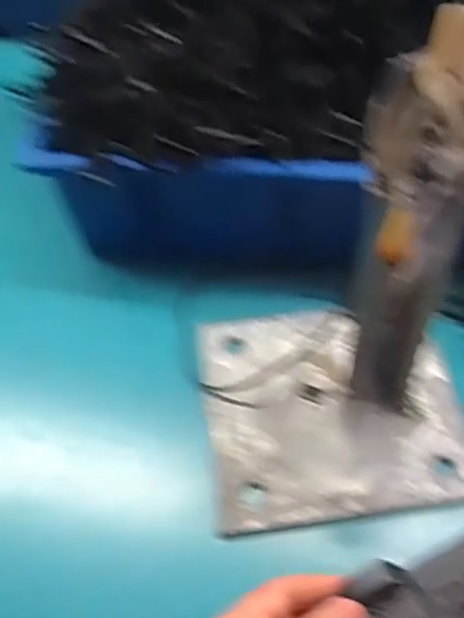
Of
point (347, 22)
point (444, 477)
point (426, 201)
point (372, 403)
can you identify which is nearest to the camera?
point (426, 201)

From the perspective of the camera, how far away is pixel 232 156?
0.508m

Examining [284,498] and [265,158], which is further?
[265,158]

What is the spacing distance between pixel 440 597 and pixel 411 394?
196 mm

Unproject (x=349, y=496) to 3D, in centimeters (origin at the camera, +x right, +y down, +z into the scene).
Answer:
(8.5, 13.6, 41.3)

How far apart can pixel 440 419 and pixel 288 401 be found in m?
0.121

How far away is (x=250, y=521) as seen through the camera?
1.350 feet

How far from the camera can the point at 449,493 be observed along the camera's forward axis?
403 mm

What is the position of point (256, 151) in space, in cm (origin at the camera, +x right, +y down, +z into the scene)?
(2.2, -11.9, 50.5)

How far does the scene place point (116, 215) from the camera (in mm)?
586

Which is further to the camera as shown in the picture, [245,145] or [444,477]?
[245,145]

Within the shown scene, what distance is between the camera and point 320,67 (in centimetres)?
50.9

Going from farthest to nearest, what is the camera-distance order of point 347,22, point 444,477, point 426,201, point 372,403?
point 347,22, point 372,403, point 444,477, point 426,201

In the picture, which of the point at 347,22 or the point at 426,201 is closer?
the point at 426,201

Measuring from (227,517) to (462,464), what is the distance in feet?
0.590

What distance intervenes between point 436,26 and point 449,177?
2.62 inches

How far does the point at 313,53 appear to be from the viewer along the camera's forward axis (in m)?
0.507

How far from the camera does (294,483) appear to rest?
0.428 metres

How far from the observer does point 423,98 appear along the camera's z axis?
0.953ft

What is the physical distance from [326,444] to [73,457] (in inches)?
26.67

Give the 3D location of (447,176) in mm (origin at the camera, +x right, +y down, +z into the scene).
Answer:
(102, -60, 290)

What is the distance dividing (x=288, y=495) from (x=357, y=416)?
8.4 centimetres

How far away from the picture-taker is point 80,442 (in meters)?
1.016
